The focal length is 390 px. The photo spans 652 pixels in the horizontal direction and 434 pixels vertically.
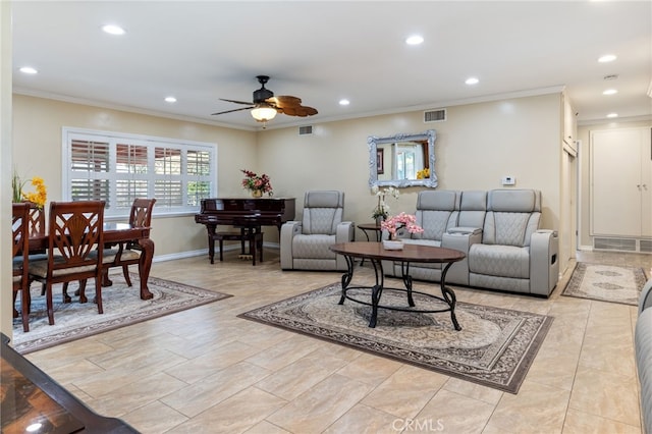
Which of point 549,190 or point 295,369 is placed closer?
point 295,369

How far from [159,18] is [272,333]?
8.35 feet

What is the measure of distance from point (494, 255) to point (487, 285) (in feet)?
1.17

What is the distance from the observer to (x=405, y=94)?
521 cm

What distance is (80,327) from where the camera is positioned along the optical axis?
321 cm

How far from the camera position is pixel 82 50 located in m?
3.59

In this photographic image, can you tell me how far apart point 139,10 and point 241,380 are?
8.62 ft

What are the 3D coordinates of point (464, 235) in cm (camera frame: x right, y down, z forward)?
(160, 22, 452)

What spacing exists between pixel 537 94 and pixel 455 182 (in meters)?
1.50

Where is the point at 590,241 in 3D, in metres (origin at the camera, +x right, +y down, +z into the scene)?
(4.89, 0.46, 7.24)

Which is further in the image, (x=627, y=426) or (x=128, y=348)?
(x=128, y=348)

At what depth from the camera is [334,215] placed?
20.1 ft

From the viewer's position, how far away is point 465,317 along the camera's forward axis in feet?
11.3

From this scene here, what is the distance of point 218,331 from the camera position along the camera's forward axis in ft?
10.3

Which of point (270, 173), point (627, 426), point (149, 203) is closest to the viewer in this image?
point (627, 426)

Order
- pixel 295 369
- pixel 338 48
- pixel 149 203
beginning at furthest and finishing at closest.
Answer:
pixel 149 203 > pixel 338 48 > pixel 295 369

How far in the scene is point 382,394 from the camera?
2160 millimetres

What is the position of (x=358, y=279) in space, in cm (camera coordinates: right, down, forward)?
(41, 81, 504)

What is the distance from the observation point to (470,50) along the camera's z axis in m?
3.58

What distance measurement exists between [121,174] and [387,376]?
5225 millimetres

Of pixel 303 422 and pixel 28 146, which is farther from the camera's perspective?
pixel 28 146

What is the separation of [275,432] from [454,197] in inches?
168

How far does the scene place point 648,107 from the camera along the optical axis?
601 cm
